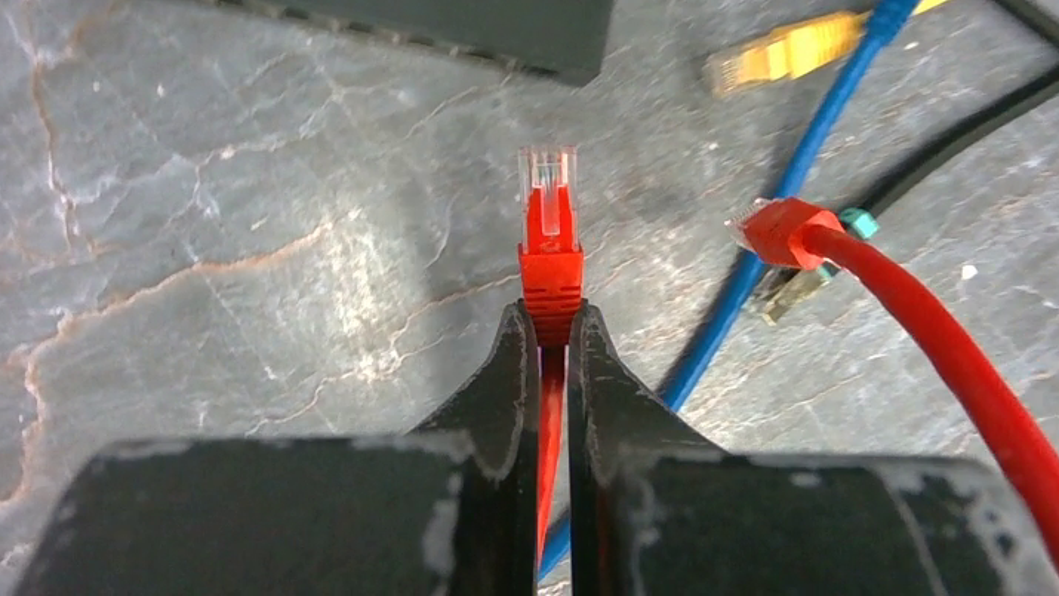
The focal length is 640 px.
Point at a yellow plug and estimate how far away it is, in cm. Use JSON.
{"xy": [803, 46], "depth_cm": 17.5}
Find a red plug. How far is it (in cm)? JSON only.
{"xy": [772, 224], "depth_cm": 13.8}
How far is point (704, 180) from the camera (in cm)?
18.7
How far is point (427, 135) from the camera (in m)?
0.173
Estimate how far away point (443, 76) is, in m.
0.173
